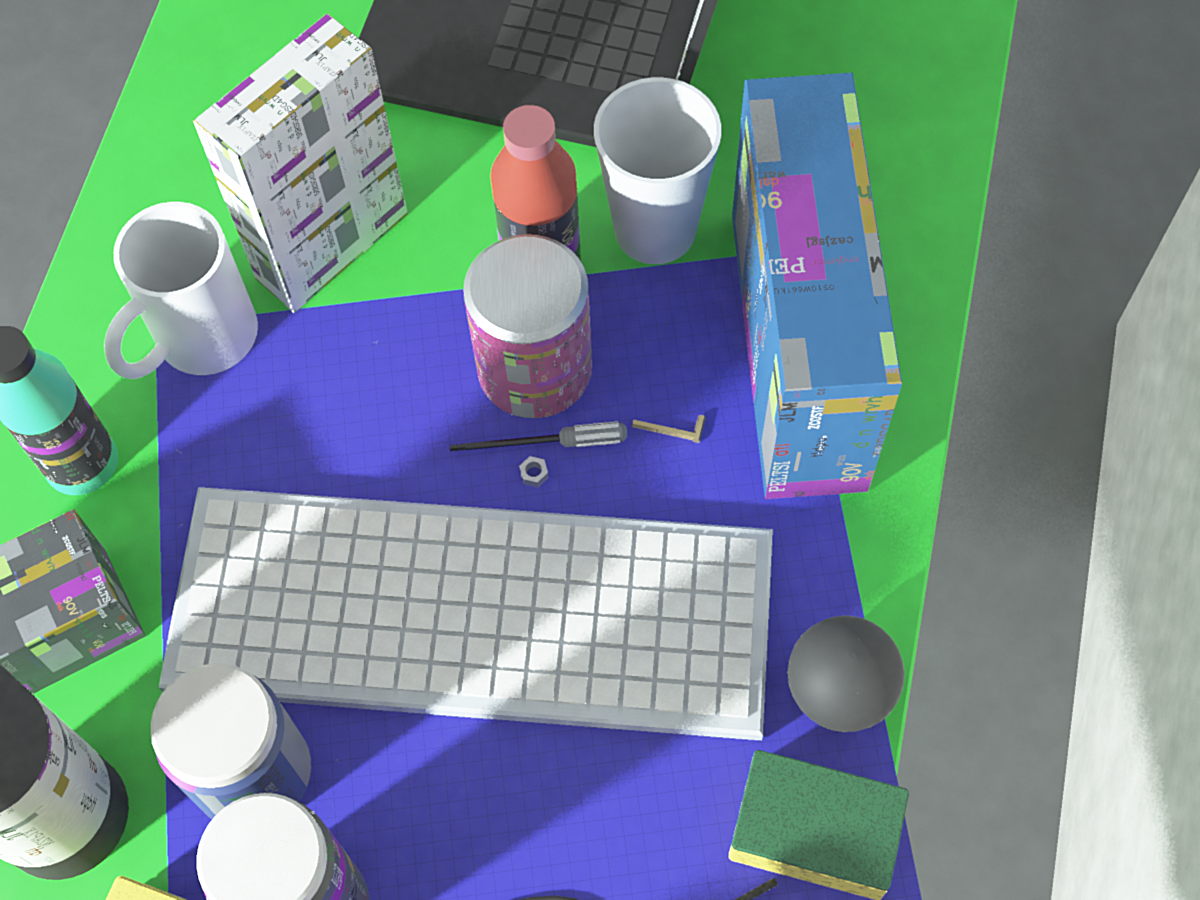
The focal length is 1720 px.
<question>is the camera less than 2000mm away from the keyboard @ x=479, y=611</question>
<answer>Yes</answer>
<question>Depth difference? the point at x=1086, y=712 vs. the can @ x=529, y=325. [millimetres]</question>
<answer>About 840mm</answer>
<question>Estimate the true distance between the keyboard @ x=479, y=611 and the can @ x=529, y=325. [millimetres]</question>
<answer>About 174mm</answer>
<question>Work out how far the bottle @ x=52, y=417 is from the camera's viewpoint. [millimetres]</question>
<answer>About 996mm</answer>
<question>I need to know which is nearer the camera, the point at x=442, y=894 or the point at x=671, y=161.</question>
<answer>The point at x=442, y=894</answer>
